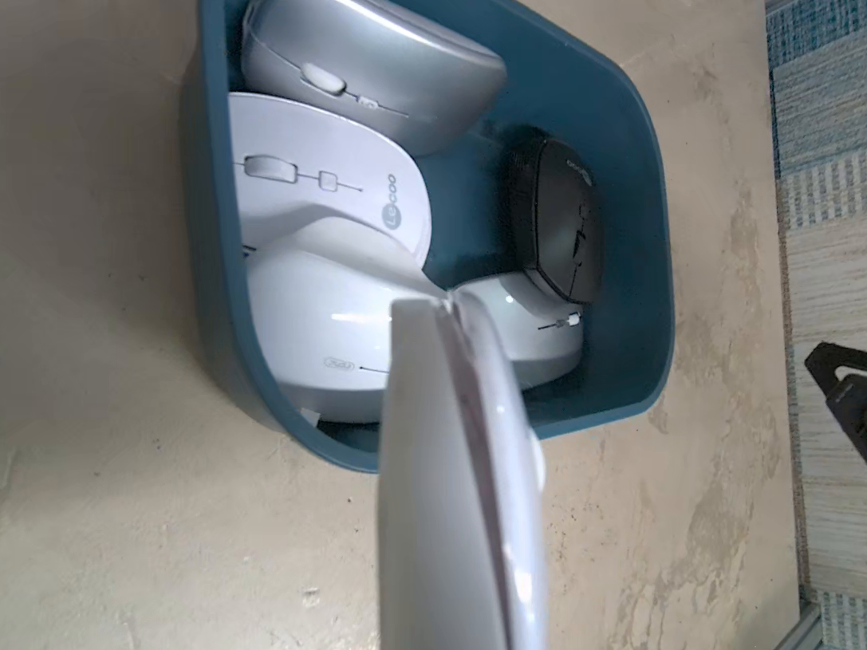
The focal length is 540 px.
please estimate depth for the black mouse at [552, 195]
I'd say 26.9 centimetres.
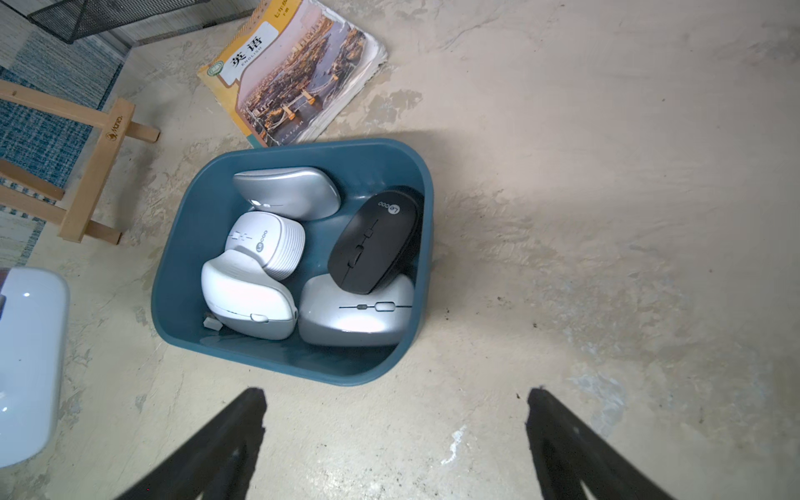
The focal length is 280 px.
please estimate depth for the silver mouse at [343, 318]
I'd say 22.5 centimetres.
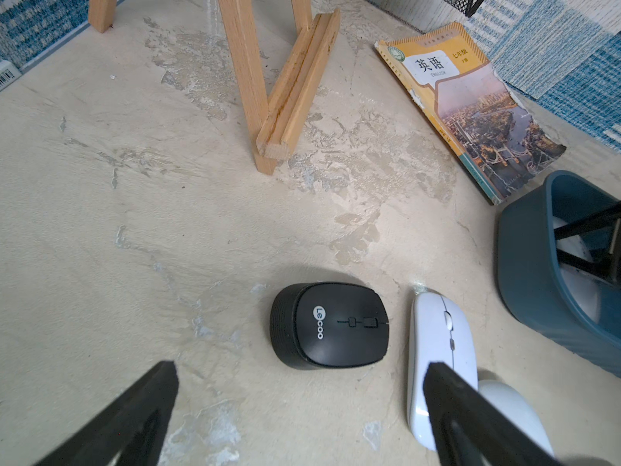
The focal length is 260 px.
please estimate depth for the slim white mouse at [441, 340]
I'd say 20.8 centimetres.
